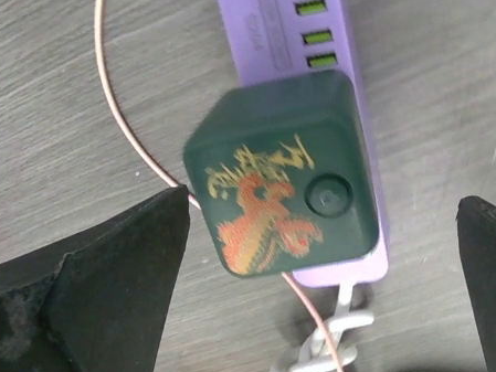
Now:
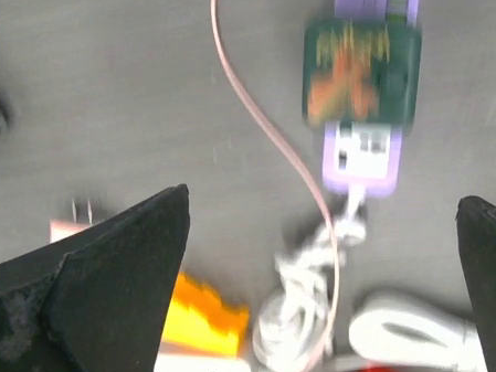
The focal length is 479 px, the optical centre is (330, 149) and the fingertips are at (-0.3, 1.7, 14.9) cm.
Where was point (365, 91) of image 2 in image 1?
[294, 216]
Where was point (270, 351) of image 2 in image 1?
out of view
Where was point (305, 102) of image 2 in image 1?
[221, 253]
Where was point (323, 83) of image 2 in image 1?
[231, 221]
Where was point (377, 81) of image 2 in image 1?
[305, 200]
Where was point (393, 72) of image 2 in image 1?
[325, 185]
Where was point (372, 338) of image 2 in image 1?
out of view
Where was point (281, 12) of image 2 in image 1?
[184, 78]
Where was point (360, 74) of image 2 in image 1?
[280, 195]
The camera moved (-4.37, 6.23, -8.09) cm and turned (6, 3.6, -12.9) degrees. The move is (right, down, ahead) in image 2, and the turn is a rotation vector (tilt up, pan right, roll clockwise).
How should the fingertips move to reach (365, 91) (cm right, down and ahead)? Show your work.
Match in image 1: (294, 216)
Lens distortion: small
Corrected for the turn = (294, 216) rotated by (-6, -3.6, 12.9) degrees = (243, 255)
Shift in y = 255 − 91 = 164 px
Pixels from centre = 255 − 149 = 106 px
Depth = (focal length × move down − pixels from centre × move ahead) ÷ shift = (479 × 6.23 − 106 × (-8.09)) ÷ 164 = (2984.17 − (-857.54)) ÷ 164 = 3841.71 ÷ 164 = 23.4 cm
Right of the camera = (x − centre x) × depth ÷ focal length = (365 − 330) × 23.4 ÷ 479 = 1.7 cm
Down from the camera = (y − centre y) × depth ÷ focal length = (91 − 149) × 23.4 ÷ 479 = -2.8 cm
From the fingertips = (right, down, depth) − fingertips = (1.7, -2.8, 23.4) − (-0.3, 1.7, 14.9) = (2.0, -4.5, 8.5) cm
Would the fingertips close on that exact spot? no
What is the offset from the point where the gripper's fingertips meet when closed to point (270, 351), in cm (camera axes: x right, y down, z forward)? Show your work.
Match in image 1: out of view, so can't triangulate
Estimated depth ≈ 33.8 cm
Right of the camera ≈ -4.3 cm
Down from the camera ≈ 14.4 cm
From the fingertips = (right, down, depth) − fingertips = (-4.3, 14.4, 33.8) − (-0.3, 1.7, 14.9) = (-4.0, 12.7, 18.9) cm
Would the fingertips close on that exact spot? no
